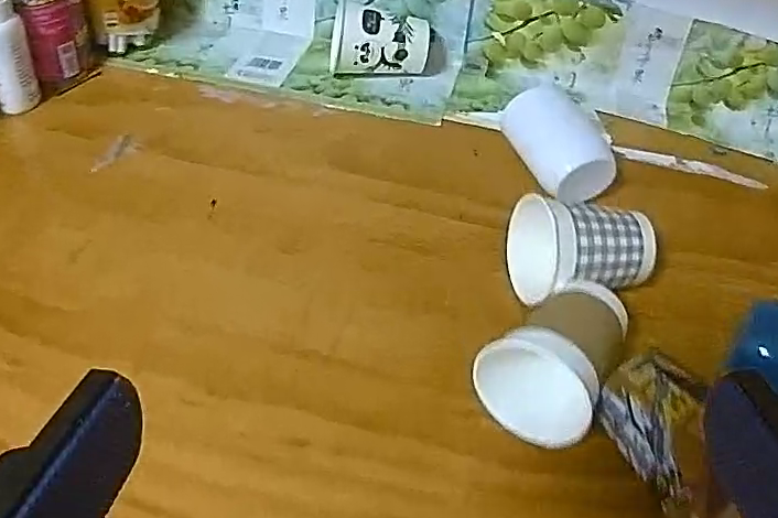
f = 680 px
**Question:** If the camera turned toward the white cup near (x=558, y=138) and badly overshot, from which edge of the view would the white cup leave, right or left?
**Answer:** Left.

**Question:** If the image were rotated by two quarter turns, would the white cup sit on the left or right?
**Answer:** Left.

